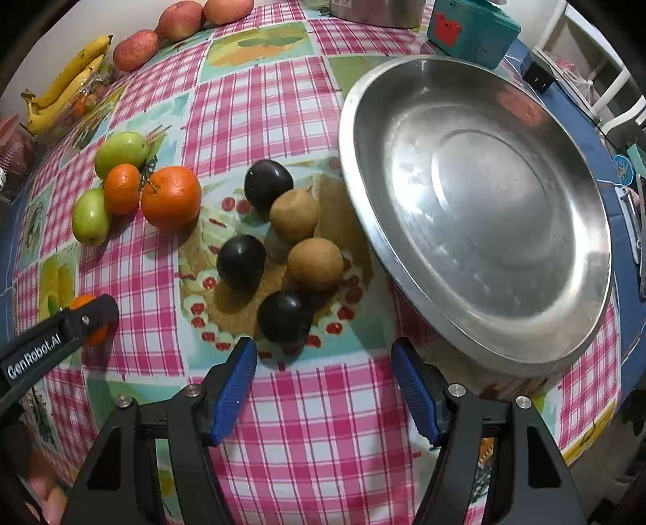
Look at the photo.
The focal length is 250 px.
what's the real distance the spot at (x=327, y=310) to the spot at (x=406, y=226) 6.3 cm
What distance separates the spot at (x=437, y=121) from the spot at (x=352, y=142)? 9.5 cm
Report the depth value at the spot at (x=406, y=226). 13.0 cm
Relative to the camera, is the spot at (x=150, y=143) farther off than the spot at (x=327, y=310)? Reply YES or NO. YES
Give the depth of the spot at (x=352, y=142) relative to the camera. 10.7 cm
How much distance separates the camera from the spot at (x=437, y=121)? 14.3 cm
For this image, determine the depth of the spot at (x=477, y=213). 13.3 cm
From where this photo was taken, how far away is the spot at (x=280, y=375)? 12.3 cm
